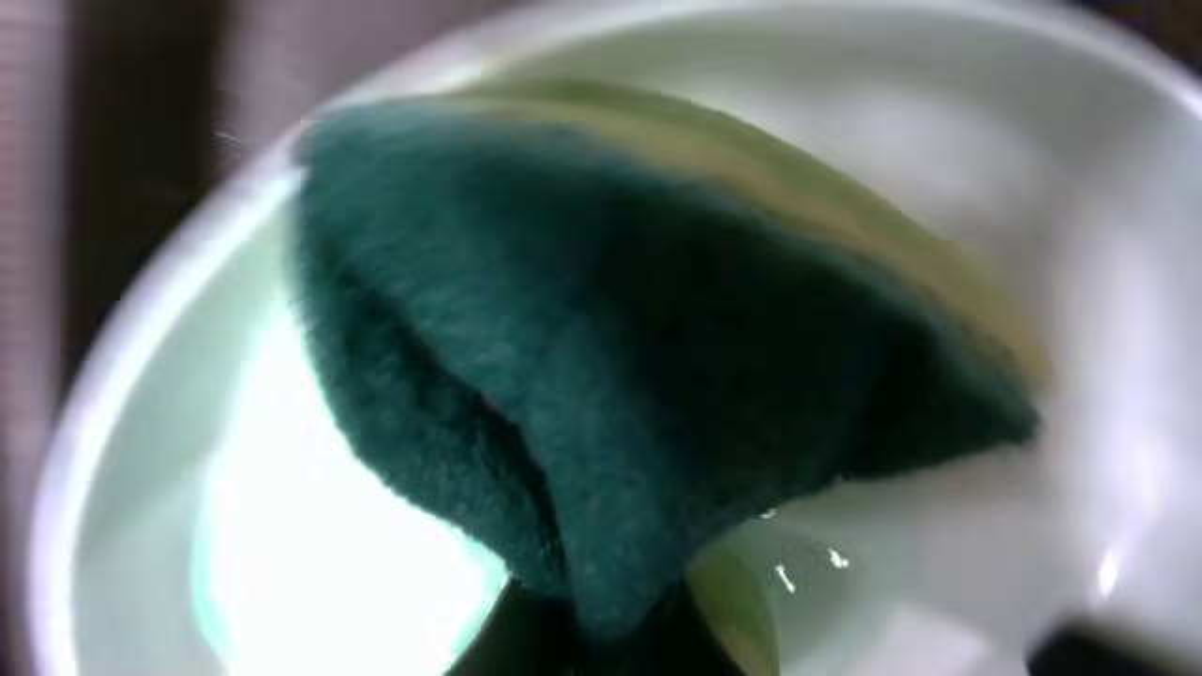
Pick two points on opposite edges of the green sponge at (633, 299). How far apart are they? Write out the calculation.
Actual span ≈ 8.2 cm
Edges: (352, 442), (857, 187)
Span in pixels = √((857 - 352)² + (442 - 187)²) = 566 px
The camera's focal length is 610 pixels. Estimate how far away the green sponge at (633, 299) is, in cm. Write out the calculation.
Distance = focal length × actual span / span in pixels = 610 × 8.2 / 566 = 8.8 cm
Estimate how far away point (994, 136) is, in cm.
8.3
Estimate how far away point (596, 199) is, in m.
0.081
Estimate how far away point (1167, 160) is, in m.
0.089
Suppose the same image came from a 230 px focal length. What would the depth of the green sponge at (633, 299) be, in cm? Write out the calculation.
Distance = focal length × actual span / span in pixels = 230 × 8.2 / 566 = 3.3 cm
